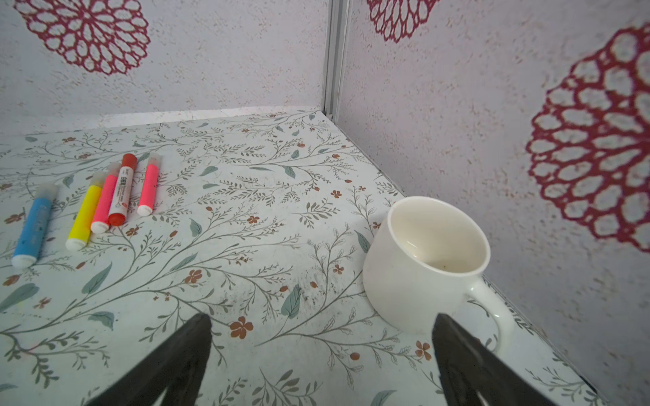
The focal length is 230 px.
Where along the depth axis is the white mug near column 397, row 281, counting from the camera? 18.3 centimetres
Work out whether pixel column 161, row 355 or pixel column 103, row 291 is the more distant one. pixel column 103, row 291
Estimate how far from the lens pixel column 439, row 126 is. 34.9 centimetres
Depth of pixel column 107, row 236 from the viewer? 26.3 centimetres
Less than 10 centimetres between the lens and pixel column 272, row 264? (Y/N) N
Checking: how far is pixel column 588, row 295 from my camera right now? 22.5 centimetres
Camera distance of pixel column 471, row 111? 30.0 centimetres
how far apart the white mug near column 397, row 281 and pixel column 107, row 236 32.2 centimetres
